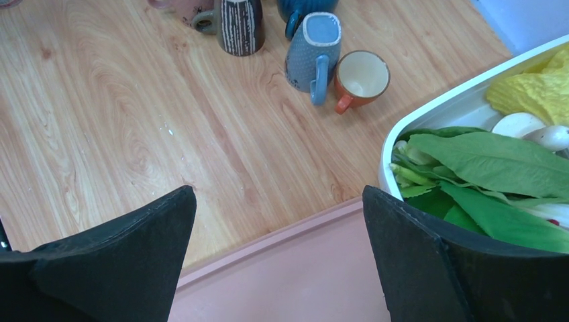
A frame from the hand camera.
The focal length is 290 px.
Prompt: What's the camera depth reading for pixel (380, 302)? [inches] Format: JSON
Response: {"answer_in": 12.7}

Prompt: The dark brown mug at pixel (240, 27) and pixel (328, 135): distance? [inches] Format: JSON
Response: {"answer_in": 6.7}

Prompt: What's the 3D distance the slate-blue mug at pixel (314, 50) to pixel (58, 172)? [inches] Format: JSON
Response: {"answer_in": 13.2}

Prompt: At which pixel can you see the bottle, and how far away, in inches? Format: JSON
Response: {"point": null, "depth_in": null}

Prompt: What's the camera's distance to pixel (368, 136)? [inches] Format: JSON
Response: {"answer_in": 15.1}

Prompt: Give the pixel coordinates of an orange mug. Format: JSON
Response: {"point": [361, 75]}

